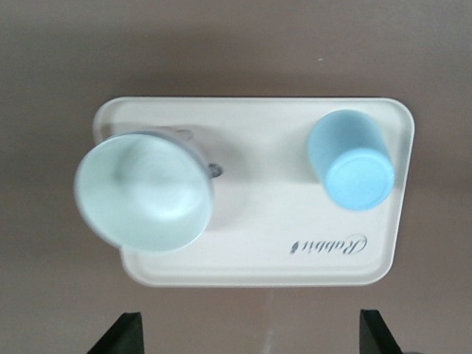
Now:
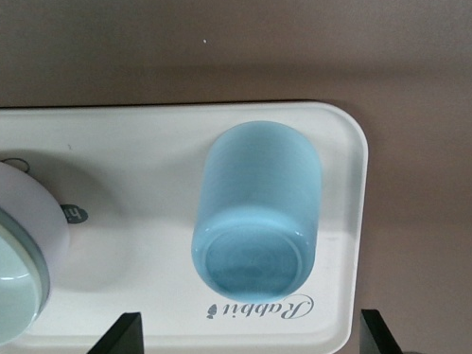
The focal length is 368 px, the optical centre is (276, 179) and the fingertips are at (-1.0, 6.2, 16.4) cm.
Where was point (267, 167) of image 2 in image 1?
[360, 132]
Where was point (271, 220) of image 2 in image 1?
[376, 156]
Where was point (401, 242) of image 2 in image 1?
[430, 197]
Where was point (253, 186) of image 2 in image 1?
[360, 139]
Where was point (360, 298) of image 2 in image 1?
[400, 239]
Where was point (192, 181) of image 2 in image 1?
[298, 149]
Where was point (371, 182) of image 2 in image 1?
[414, 152]
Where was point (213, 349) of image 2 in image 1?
[291, 278]
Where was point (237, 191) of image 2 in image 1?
[352, 142]
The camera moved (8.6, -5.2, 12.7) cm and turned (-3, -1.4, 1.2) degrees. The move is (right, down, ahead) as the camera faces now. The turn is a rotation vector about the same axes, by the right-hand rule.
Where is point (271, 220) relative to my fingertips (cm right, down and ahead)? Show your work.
Match in image 1: (376, 156)
Lens distortion: small
With the camera's turn undone = (376, 156) rotated by (3, 1.4, -1.2) degrees = (386, 134)
Parallax in x = 386 - 271 = 115 px
Pixels from centre = 386 - 276 = 110 px
Depth = (focal length * move right - pixels from centre * move ahead) / parallax = (368 * 8.6 - 110 * 12.7) / 115 = (3164.8 - 1397) / 115 = 1767.8 / 115 = 15.4 cm
Right of the camera = (x - centre x) * depth / focal length = (271 - 276) * 15.4 / 368 = -0.2 cm
Down from the camera = (y - centre y) * depth / focal length = (220 - 179) * 15.4 / 368 = 1.7 cm
Offset = (right, down, depth) - fingertips = (-0.2, 1.7, 15.4) - (-1.0, 6.2, 16.4) = (0.8, -4.5, -1.0) cm
Would closing now pinch that exact spot? no
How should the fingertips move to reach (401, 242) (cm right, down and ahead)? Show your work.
Match in image 1: (430, 197)
Lens distortion: small
With the camera's turn undone = (430, 197) rotated by (3, 1.4, -1.2) degrees = (441, 174)
Parallax in y = 174 - 242 = -68 px
Pixels from centre = 174 - 179 = -5 px
Depth = (focal length * move down - pixels from centre * move ahead) / parallax = (368 * (-5.2) - (-5) * 12.7) / (-68) = (-1913.6 - (-63.5)) / (-68) = -1850.1 / (-68) = 27.2 cm
Right of the camera = (x - centre x) * depth / focal length = (401 - 276) * 27.2 / 368 = 9.2 cm
Down from the camera = (y - centre y) * depth / focal length = (242 - 179) * 27.2 / 368 = 4.7 cm
Offset = (right, down, depth) - fingertips = (9.2, 4.7, 27.2) - (-1.0, 6.2, 16.4) = (10.2, -1.5, 10.8) cm
Would closing now pinch that exact spot? no
